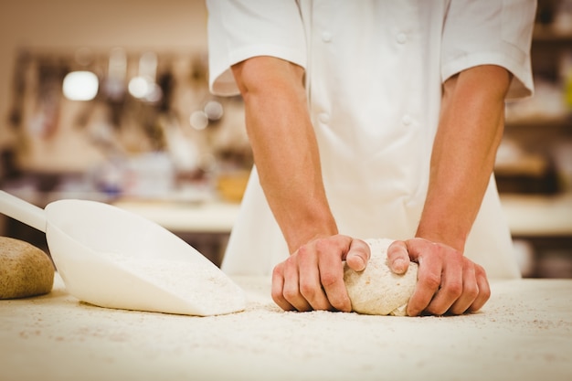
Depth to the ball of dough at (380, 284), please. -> around 38.1 inches
